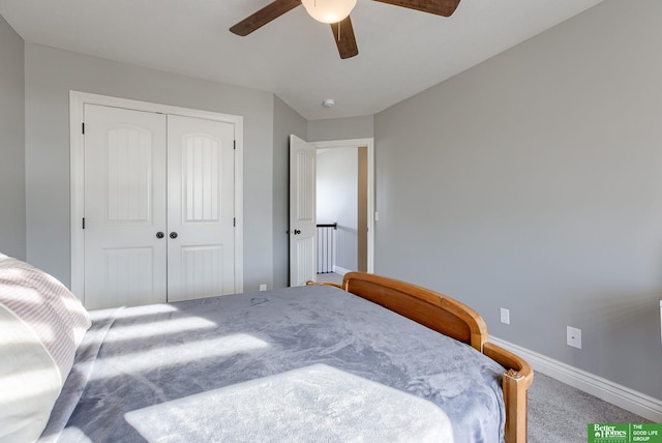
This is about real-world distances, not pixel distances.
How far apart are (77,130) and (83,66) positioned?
0.53m

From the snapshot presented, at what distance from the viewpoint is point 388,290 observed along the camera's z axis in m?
1.51

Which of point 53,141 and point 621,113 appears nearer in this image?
point 621,113

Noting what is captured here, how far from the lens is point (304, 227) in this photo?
364 centimetres

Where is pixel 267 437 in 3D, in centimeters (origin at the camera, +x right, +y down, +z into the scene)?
(-13, 44, 60)

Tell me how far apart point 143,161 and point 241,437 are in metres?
2.69

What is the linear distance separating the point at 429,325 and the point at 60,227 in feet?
9.20

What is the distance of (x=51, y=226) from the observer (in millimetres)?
2324

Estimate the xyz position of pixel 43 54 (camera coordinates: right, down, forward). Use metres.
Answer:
(-2.20, -1.28, 2.29)

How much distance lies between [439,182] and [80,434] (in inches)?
115

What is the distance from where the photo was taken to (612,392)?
1.76 metres

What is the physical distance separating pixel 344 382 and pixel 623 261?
193 centimetres

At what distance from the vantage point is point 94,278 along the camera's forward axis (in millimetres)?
2490

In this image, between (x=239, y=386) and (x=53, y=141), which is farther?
(x=53, y=141)

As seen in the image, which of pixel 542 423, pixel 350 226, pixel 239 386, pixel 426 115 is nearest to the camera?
pixel 239 386

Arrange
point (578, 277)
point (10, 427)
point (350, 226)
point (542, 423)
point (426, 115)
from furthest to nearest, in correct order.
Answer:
point (350, 226) → point (426, 115) → point (578, 277) → point (542, 423) → point (10, 427)

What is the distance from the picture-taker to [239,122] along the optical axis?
9.93 feet

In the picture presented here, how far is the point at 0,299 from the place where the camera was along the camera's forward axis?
0.67 meters

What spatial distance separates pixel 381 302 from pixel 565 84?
1926 mm

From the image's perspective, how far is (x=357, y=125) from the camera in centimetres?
384

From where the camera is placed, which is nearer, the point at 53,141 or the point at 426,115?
the point at 53,141

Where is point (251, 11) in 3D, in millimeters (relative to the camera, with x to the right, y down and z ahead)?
(-507, -1342, 1912)

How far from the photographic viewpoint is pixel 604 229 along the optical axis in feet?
5.98
